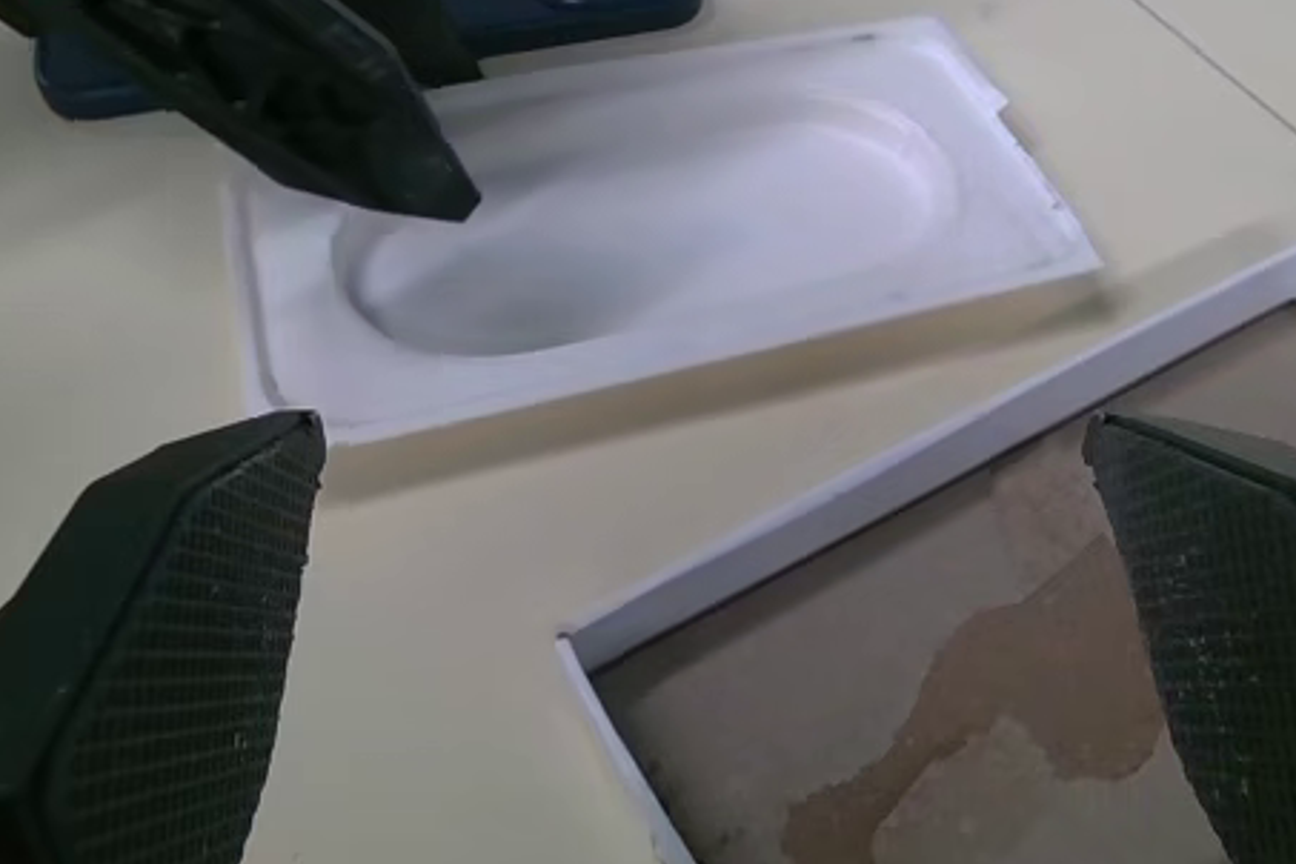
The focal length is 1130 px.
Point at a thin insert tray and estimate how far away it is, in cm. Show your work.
Pixel: (653, 218)
Edge pixels: (249, 302), (1012, 133)
Size in the image = sqrt((1012 - 249)^2 + (302 - 133)^2) = 781 px
True size: about 17.5 cm
Distance = focal length * true size / size in the image = 1130 * 17.5 / 781 = 25.3 cm
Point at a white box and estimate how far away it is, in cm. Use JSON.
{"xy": [1054, 748], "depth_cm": 18.0}
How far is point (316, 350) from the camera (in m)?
0.215
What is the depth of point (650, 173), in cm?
26.0
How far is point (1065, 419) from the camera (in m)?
0.216
